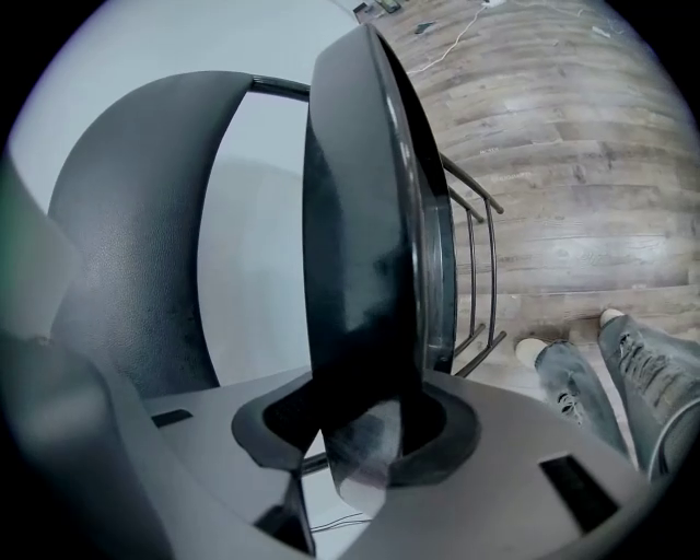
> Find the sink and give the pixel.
Not in view
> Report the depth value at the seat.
About 63 mm
